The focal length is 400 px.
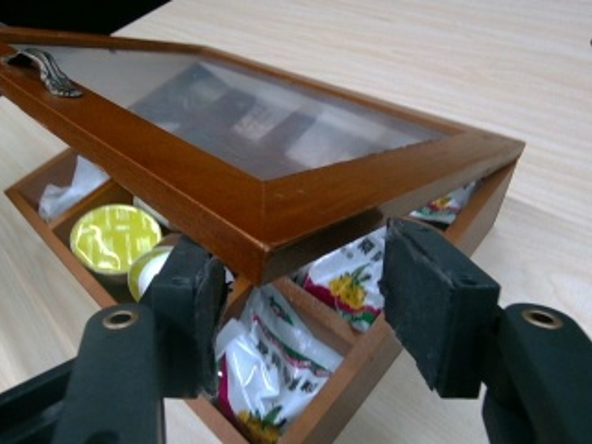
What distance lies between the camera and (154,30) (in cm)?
52.7

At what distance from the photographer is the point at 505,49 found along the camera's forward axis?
0.38m

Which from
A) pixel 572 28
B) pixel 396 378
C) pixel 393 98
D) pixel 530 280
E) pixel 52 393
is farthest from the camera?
pixel 572 28

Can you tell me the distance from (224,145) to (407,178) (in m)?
0.06

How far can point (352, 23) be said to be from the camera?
0.45m

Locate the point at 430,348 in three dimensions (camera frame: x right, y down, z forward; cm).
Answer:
(2.5, 2.4, 7.8)

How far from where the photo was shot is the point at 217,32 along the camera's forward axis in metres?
0.49

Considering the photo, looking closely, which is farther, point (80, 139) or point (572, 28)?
point (572, 28)

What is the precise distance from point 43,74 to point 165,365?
0.12m

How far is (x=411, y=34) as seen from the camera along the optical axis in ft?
1.37

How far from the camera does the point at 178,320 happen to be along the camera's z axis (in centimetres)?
7.0

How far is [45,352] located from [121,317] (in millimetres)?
221

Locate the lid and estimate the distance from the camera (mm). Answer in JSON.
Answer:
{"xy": [267, 198], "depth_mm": 86}

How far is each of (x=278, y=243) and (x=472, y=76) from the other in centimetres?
34.8

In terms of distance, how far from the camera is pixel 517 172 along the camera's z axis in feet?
0.92

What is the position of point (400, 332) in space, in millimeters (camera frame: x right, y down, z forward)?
(23, 24, 90)

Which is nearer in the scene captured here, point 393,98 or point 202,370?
point 202,370

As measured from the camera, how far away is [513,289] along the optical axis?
0.23 m

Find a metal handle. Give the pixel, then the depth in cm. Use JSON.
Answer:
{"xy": [45, 71], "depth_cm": 13.8}
